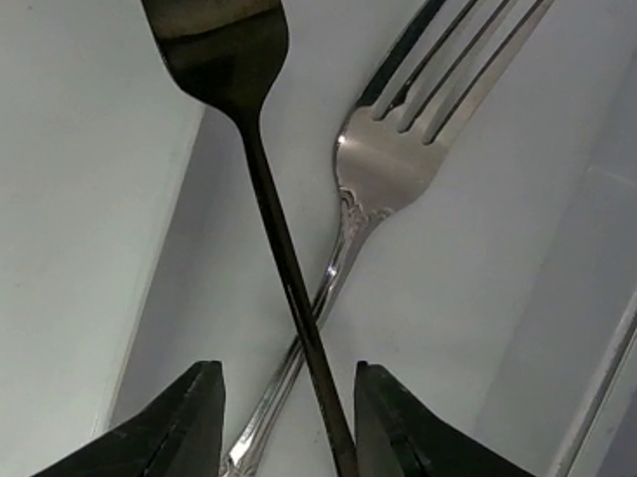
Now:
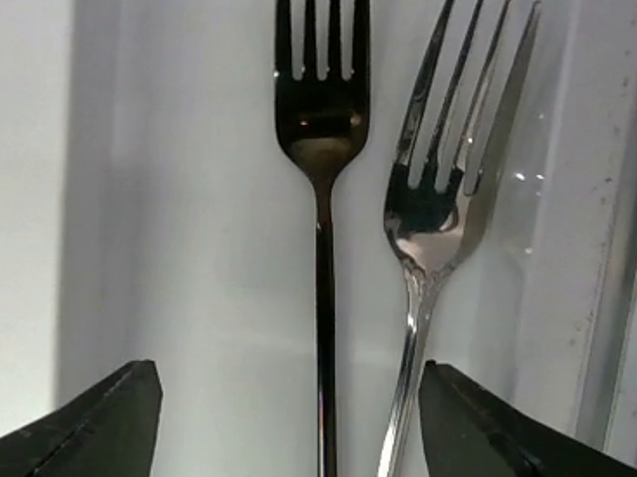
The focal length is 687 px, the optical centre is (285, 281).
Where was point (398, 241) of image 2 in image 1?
moved
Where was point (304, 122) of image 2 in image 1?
moved
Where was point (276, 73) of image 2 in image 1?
moved
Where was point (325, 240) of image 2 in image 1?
moved
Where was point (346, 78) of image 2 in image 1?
moved
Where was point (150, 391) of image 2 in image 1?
on the gripper
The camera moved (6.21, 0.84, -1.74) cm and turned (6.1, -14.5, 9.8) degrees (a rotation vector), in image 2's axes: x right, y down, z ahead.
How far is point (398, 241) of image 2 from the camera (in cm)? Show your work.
In image 1: it moved, so can't triangulate
Estimated depth: about 17.7 cm
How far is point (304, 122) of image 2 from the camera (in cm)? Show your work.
In image 1: it moved, so can't triangulate
Estimated depth: about 17.0 cm
